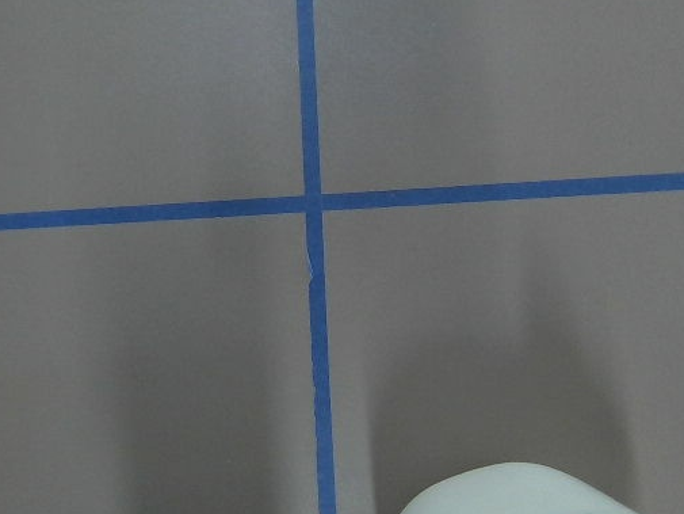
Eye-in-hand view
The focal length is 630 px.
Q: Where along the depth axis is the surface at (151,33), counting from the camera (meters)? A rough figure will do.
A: In camera coordinates, the surface at (151,33) has a depth of 0.38 m.
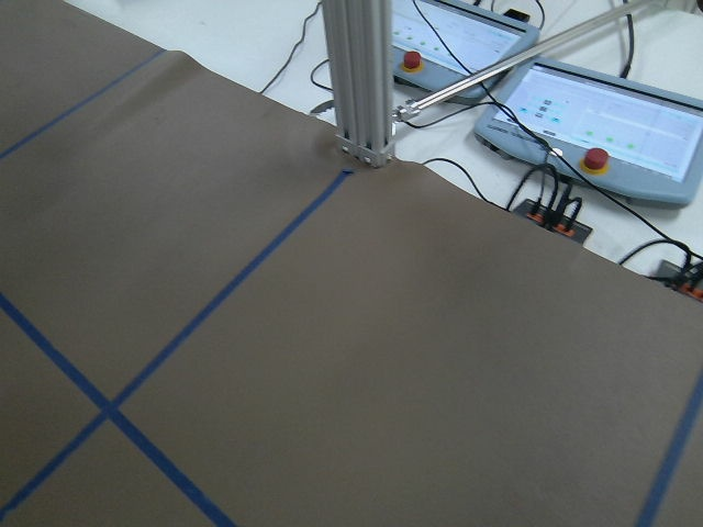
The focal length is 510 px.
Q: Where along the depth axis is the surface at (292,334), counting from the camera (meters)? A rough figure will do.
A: In camera coordinates, the surface at (292,334) has a depth of 0.48 m.
